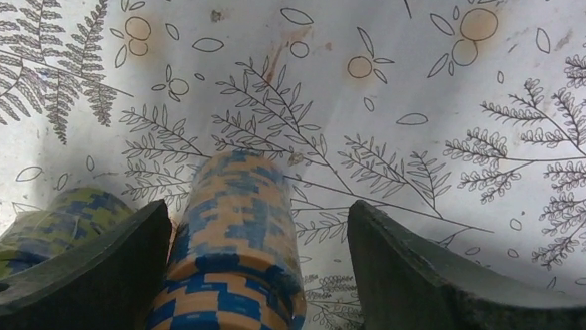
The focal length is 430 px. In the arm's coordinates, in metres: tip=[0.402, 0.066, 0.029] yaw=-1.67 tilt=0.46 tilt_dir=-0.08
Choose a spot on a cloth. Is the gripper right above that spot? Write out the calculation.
Cloth: pixel (425, 51)
Where the gripper would land: (257, 209)
Gap right in the image ≈ 0.058 m
Gap up in the image ≈ 0.049 m
Image right, in the arm's axes = (cos(yaw), sin(yaw)) = (cos(-1.67), sin(-1.67)) = (-0.099, -0.995)
Image up, in the arm's axes = (-sin(yaw), cos(yaw)) = (0.995, -0.099)
Move = gap right × image right + gap up × image up = 0.058 × (-0.099, -0.995) + 0.049 × (0.995, -0.099) = (0.043, -0.063) m
Target = tip + move = (0.402, 0.066) + (0.043, -0.063) = (0.445, 0.003) m
Distance to move = √(0.043² + (-0.063)²) = 0.076 m
Lined up (within 0.02 m)? 0.076 ≥ 0.02, so no
